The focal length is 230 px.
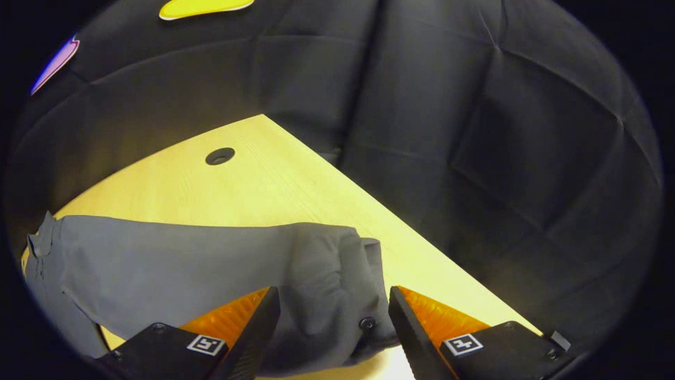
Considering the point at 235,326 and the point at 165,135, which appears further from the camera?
the point at 165,135

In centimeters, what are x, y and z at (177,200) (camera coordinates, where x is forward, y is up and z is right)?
(26.2, -1.6, -23.1)

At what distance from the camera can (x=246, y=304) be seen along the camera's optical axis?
10.6 cm

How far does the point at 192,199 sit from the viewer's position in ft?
0.873

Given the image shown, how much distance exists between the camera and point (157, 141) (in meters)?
0.336

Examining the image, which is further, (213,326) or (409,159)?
(409,159)

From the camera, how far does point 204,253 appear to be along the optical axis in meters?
0.197

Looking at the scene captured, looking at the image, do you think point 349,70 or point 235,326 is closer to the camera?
point 235,326

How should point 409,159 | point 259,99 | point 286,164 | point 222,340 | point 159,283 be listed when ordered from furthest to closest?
point 409,159 → point 259,99 → point 286,164 → point 159,283 → point 222,340

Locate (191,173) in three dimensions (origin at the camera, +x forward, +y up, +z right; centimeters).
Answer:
(30.9, 3.3, -23.9)

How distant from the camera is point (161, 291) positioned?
15.3cm

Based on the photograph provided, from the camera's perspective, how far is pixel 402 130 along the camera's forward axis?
486 millimetres

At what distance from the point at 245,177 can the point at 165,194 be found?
13.9cm

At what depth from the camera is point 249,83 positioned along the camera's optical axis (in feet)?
1.270

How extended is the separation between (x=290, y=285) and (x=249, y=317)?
0.084 meters

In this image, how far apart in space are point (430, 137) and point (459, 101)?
0.120m

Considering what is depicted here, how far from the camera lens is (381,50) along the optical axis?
0.381 meters

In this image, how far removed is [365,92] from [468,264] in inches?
24.07

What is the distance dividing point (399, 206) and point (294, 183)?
392 millimetres

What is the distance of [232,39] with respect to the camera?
275mm

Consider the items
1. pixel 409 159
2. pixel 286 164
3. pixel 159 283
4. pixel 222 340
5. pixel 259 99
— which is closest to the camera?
pixel 222 340

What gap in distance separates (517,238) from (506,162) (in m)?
0.230

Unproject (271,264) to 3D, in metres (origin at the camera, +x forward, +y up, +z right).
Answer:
(0.194, -0.081, -0.062)
